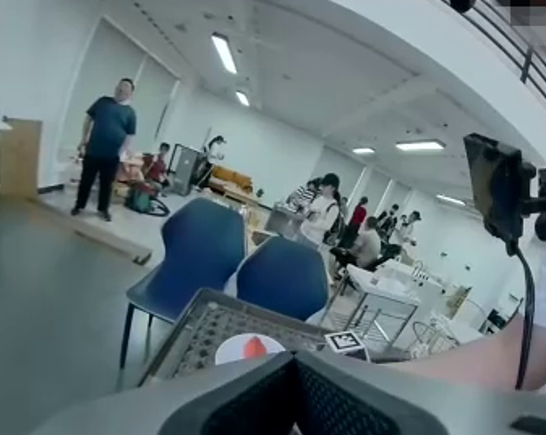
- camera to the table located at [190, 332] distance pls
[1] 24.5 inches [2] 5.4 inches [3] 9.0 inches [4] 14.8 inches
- 1
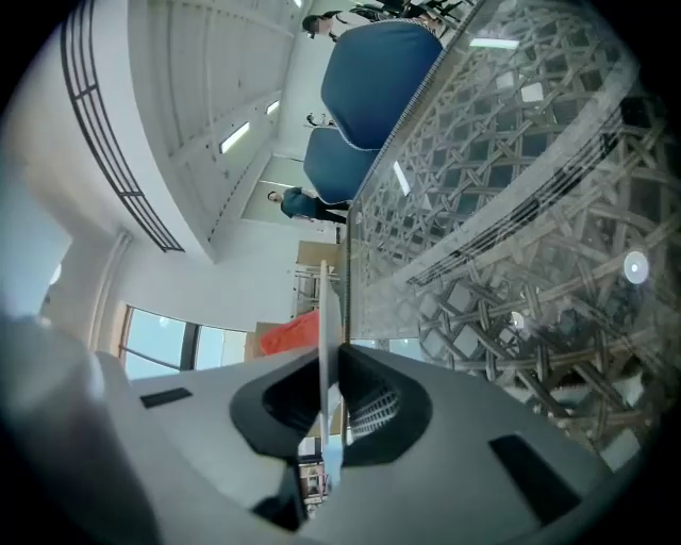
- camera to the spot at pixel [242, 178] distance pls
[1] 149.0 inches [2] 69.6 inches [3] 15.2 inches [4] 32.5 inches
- 1
